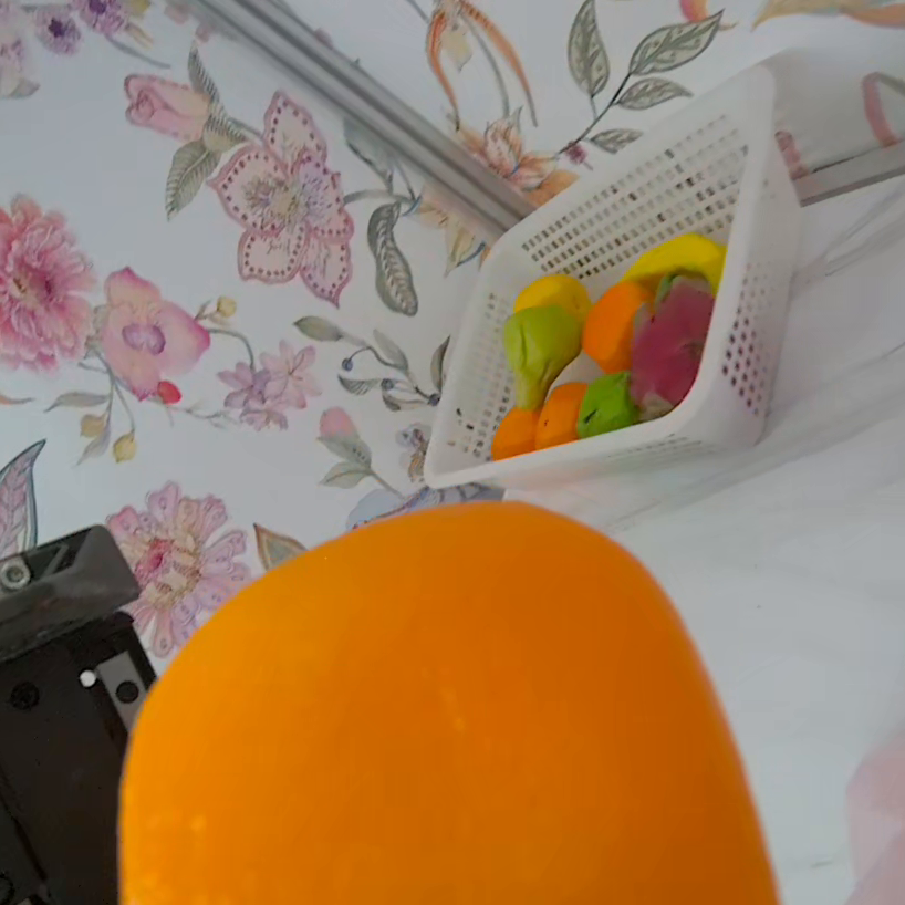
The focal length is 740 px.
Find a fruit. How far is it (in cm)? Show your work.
Location: (603, 355)
Endpoints: (600, 367), (628, 280)
Size in the image = sqrt((628 - 600)**2 + (367 - 280)**2) = 91 px
Real size ~ 7.5 cm
Distance = focal length * real size / size in the image = 740 * 7.5 / 91 = 61.0 cm
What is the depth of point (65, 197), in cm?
64.0
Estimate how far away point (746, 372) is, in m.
0.499
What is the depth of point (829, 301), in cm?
52.2
